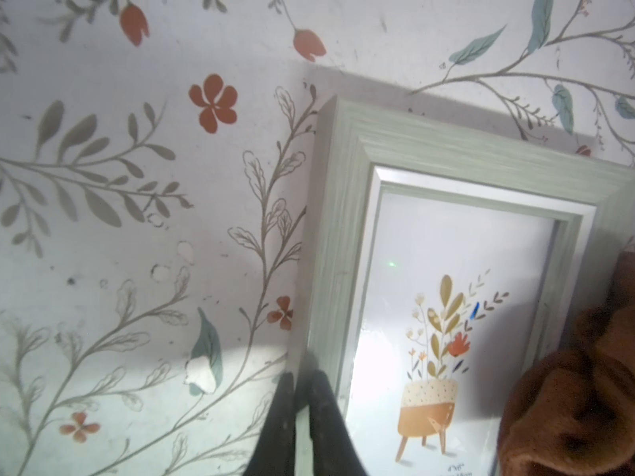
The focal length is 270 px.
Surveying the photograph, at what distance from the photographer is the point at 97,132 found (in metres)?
0.086

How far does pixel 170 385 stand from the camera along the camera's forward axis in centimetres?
10.7

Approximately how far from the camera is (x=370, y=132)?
0.088m

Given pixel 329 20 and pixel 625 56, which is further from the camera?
pixel 625 56

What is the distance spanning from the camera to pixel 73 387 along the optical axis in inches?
3.86

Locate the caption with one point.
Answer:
[458, 467]

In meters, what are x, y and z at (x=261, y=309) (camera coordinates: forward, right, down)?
(0.110, -0.023, 0.028)

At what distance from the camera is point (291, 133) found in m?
0.100

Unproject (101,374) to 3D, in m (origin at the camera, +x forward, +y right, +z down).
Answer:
(0.099, -0.082, 0.049)

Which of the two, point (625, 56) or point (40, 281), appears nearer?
point (40, 281)

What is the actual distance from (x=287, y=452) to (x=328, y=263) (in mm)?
50

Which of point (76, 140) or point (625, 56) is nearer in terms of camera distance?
point (76, 140)

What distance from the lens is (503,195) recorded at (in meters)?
0.105

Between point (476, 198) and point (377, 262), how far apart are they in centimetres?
4.5

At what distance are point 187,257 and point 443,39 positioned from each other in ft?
0.425

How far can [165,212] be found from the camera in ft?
0.312

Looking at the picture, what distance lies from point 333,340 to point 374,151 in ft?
0.209

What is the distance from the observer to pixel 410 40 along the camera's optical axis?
4.14 inches
